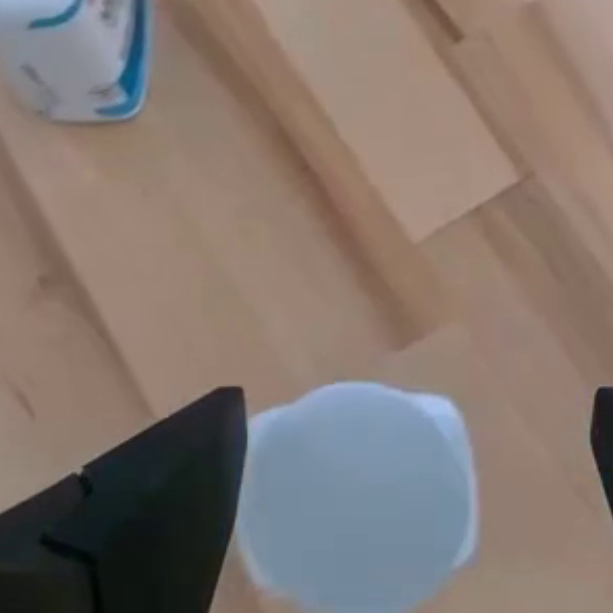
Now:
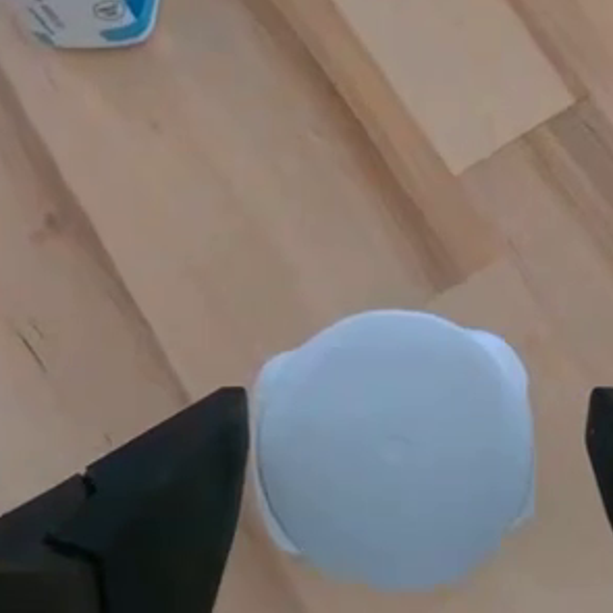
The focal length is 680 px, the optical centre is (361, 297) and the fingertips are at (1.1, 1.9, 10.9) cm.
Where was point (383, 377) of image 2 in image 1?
[346, 442]
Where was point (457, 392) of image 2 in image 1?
[407, 456]
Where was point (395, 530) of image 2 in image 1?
[354, 571]
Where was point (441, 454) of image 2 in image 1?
[393, 508]
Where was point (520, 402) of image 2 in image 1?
[460, 464]
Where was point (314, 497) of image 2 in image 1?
[288, 543]
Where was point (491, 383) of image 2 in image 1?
[436, 449]
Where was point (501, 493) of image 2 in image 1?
[442, 542]
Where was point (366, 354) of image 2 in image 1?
[333, 423]
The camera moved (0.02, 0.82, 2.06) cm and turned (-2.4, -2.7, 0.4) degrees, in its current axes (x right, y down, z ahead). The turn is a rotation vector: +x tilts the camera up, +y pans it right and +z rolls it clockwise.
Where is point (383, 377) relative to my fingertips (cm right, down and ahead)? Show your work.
Same point in image 1: (346, 442)
Lens distortion: small
Without the rotation = (346, 442) rotated by (2.4, 2.7, -0.4) degrees = (379, 412)
Shift in y = 412 - 377 = 35 px
Pixels from centre = 412 - 297 = 115 px
Depth = (focal length * move down - pixels from centre * move ahead) / shift = (680 * 0.82 - 115 * 2.06) / 35 = (557.6 - 236.9) / 35 = 320.7 / 35 = 9.2 cm
Right of the camera = (x - centre x) * depth / focal length = (383 - 361) * 9.2 / 680 = 0.3 cm
Down from the camera = (y - centre y) * depth / focal length = (377 - 297) * 9.2 / 680 = 1.1 cm
From the fingertips = (right, down, depth) - fingertips = (0.3, 1.1, 9.2) - (1.1, 1.9, 10.9) = (-0.8, -0.8, -1.7) cm
Between the fingers? maybe
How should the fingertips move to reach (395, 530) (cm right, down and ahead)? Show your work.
Same point in image 1: (354, 571)
Lens distortion: small
Without the rotation = (354, 571) rotated by (2.4, 2.7, -0.4) degrees = (388, 539)
Shift in y = 539 - 530 = 9 px, too small to triangulate
Depth ≈ 9.4 cm
Right of the camera = (x - centre x) * depth / focal length = (395 - 361) * 9.4 / 680 = 0.5 cm
Down from the camera = (y - centre y) * depth / focal length = (530 - 297) * 9.4 / 680 = 3.2 cm
From the fingertips = (right, down, depth) - fingertips = (0.5, 3.2, 9.4) - (1.1, 1.9, 10.9) = (-0.6, 1.3, -1.5) cm
Between the fingers? yes
